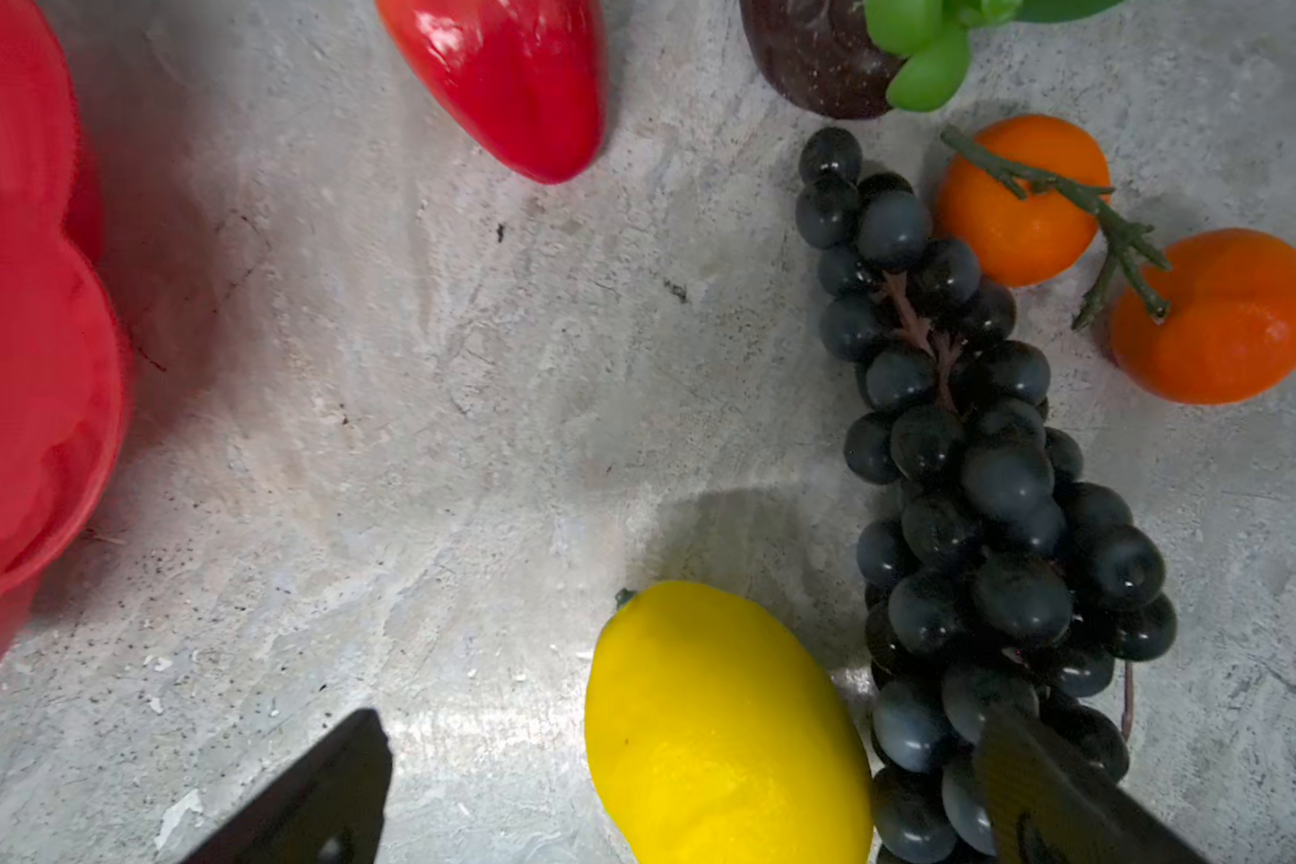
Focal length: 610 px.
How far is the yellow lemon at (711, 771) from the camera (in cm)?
14.4
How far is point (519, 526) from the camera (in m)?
0.194
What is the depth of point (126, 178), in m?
0.201
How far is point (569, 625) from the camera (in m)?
0.193
